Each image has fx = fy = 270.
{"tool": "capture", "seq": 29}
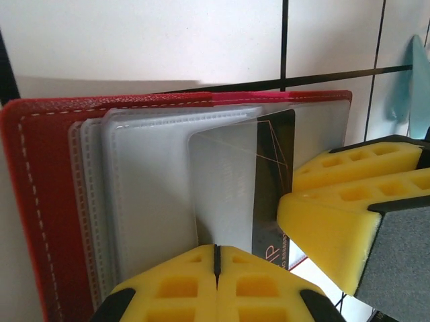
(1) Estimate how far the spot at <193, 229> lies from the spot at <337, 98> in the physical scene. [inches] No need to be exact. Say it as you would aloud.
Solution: Four inches.
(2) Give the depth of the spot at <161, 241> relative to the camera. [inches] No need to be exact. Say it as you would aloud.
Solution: Three inches.
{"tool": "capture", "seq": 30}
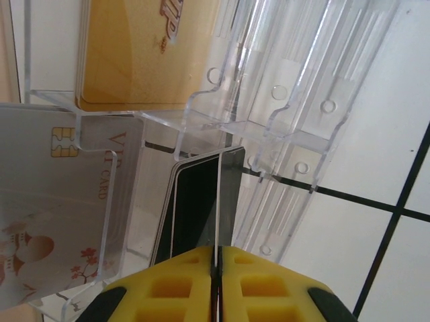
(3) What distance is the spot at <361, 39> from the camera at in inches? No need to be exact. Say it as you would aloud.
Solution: Five inches.
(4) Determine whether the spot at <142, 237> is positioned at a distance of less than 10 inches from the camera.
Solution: Yes.
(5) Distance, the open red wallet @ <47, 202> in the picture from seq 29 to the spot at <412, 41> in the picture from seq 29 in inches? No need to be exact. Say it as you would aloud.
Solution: Ten inches.
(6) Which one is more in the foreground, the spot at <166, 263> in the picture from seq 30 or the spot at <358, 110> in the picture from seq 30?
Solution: The spot at <166, 263> in the picture from seq 30.
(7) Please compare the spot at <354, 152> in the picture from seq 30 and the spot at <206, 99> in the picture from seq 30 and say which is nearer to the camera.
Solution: The spot at <354, 152> in the picture from seq 30.
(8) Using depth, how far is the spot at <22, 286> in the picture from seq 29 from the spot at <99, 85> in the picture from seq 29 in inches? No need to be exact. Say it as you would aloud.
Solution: Two inches.
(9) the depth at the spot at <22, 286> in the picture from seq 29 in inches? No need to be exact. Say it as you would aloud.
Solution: Three inches.
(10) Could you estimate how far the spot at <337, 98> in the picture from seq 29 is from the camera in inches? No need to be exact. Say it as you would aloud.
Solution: Six inches.
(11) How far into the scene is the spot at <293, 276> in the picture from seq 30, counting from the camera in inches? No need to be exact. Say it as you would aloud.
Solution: Three inches.
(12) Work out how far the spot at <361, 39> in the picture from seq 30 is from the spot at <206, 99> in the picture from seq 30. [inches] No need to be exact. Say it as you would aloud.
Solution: Three inches.
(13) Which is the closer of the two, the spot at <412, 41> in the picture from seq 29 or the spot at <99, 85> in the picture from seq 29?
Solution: The spot at <99, 85> in the picture from seq 29.
